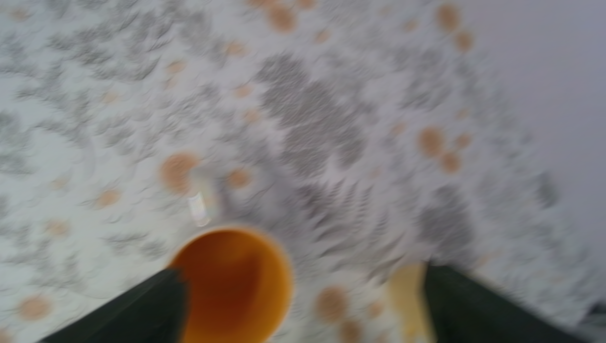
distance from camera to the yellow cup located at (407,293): 0.321 meters.
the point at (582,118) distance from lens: 0.388 meters.
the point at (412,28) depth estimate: 0.403 meters.
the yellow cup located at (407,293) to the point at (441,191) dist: 0.148 meters.
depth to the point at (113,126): 0.285 meters.
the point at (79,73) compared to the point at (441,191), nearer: The point at (79,73).
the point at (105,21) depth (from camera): 0.288 meters.
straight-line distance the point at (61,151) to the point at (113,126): 0.047 meters.
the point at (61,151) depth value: 0.271 meters.
